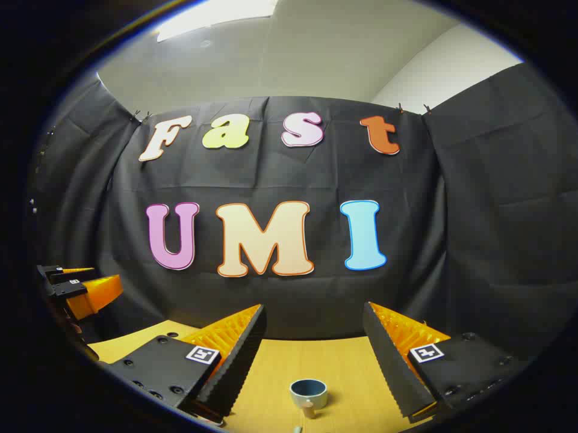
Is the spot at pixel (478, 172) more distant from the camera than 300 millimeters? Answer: yes
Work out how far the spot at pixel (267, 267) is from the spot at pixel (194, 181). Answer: 510 millimeters
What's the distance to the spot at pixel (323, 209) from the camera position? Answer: 754 millimeters
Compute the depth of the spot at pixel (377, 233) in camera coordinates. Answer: 720 millimeters
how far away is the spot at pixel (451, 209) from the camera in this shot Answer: 702 millimeters
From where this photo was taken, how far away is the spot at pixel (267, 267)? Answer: 696 millimeters
